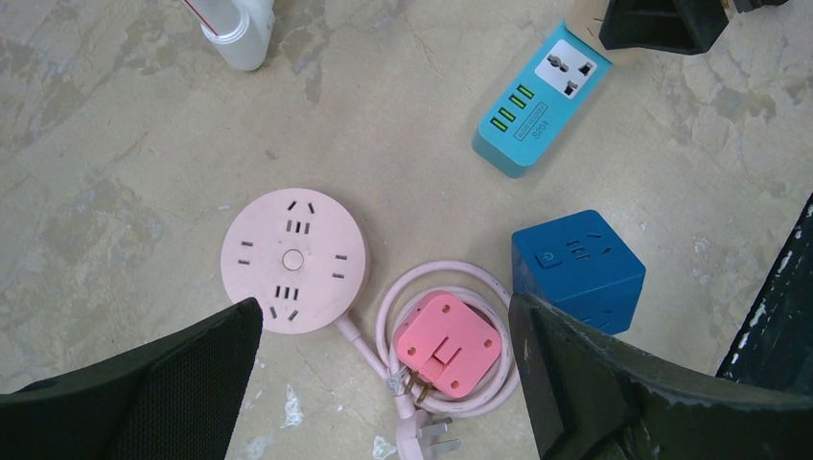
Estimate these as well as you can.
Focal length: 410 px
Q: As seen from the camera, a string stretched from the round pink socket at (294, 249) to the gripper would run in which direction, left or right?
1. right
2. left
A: 1.
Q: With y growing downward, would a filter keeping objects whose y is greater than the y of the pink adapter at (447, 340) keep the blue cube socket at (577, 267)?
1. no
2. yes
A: 1.
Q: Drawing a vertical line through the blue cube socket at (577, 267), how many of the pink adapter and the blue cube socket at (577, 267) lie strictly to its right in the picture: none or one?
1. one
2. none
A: 2.
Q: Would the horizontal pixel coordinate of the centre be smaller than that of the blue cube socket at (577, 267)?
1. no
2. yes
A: 2.
